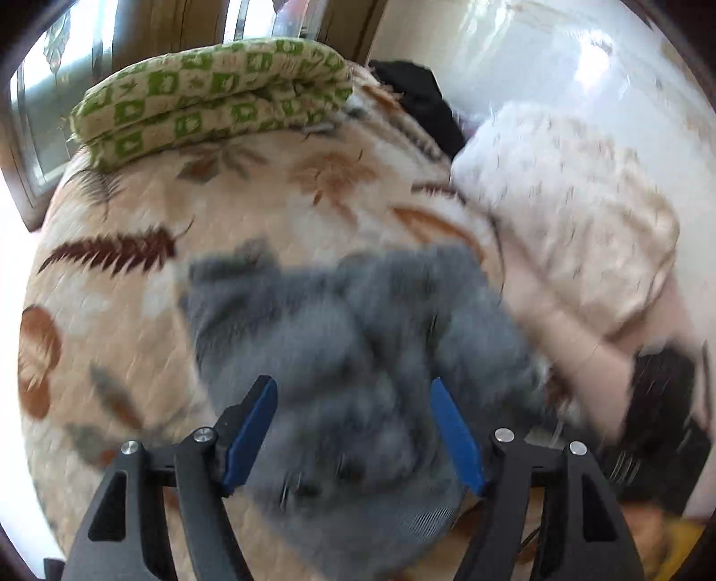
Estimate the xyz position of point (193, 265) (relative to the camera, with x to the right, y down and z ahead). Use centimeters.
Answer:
(-15.0, -3.6, 22.2)

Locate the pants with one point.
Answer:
[340, 340]

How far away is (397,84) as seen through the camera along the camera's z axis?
1.566 feet

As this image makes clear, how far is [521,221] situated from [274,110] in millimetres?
420

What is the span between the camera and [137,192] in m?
0.239

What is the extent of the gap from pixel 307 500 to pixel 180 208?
0.305m

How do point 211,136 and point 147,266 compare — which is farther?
point 211,136

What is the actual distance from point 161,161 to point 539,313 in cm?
56.3

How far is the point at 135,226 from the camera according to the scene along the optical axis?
0.722 ft

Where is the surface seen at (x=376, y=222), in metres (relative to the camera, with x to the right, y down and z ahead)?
(0.028, -0.097, 0.315)

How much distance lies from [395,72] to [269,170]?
0.484 meters

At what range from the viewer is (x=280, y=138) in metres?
0.367

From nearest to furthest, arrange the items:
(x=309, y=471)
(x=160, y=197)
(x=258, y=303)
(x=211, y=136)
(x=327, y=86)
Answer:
(x=309, y=471)
(x=258, y=303)
(x=160, y=197)
(x=211, y=136)
(x=327, y=86)

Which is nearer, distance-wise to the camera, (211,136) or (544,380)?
(544,380)

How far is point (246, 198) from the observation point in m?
0.282

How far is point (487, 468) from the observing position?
63mm

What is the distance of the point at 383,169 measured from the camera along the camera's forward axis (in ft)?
1.271

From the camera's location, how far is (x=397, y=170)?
0.398 meters
